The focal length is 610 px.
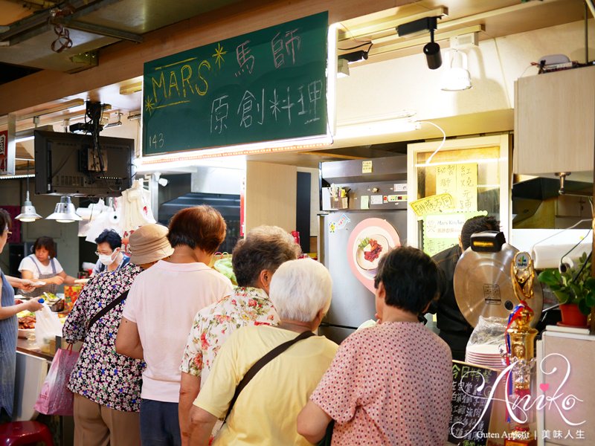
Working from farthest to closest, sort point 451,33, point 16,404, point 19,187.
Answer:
point 19,187
point 16,404
point 451,33

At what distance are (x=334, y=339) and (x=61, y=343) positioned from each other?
2.54 m

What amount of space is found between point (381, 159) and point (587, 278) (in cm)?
321

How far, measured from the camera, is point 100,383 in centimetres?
322

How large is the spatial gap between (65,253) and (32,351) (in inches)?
336

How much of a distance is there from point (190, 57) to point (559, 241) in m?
2.88

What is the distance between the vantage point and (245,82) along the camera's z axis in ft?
10.0

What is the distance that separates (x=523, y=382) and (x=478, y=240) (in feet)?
2.51

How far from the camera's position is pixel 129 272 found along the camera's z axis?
329 centimetres

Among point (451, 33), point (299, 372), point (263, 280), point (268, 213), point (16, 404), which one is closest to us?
point (299, 372)

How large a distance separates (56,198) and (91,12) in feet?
35.0

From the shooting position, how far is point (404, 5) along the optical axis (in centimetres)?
254

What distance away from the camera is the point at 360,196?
5.57 meters

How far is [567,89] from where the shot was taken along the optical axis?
2.27 metres

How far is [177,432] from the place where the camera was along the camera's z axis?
2840mm

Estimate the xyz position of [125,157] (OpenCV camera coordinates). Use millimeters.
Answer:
(-1452, -555, 5176)

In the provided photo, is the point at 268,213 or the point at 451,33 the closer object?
the point at 451,33

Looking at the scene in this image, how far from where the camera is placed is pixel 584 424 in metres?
2.12

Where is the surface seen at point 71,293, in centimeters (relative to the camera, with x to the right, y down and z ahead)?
(-203, 63, 551)

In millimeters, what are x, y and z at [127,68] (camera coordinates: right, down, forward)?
(-1063, -965, 3840)

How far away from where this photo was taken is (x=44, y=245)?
28.0ft

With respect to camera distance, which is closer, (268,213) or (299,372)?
(299,372)

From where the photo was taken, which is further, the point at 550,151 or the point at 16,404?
the point at 16,404
